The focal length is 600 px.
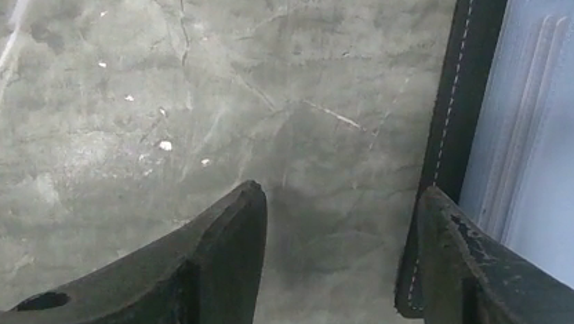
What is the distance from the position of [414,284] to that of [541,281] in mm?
94

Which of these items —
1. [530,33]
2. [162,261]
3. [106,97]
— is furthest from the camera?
[106,97]

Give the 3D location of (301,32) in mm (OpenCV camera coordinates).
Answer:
(4, -33, 152)

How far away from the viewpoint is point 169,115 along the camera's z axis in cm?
16.1

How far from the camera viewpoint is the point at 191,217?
170mm

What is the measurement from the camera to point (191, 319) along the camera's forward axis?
91 mm

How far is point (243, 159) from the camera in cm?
16.4

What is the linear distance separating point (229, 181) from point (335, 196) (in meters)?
0.03

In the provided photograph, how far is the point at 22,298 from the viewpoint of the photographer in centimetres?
18.0

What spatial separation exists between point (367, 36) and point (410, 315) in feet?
0.28

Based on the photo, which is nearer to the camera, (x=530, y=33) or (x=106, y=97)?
(x=530, y=33)

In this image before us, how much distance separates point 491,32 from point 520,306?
8.9 centimetres

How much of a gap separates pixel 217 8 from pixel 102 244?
2.88 inches

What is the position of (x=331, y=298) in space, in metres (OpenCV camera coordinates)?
(0.014, 0.040, 0.179)

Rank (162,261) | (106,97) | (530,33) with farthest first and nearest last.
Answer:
(106,97) → (530,33) → (162,261)

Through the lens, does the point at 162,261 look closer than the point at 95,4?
Yes

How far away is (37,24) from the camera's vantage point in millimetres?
153

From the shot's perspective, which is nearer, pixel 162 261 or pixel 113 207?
pixel 162 261

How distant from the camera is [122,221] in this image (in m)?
0.17

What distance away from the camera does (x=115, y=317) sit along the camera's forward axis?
0.07 meters

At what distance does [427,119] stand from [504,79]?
2.4 cm

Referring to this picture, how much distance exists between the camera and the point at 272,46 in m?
0.15

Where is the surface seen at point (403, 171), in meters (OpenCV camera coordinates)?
(0.033, 0.003, 0.165)
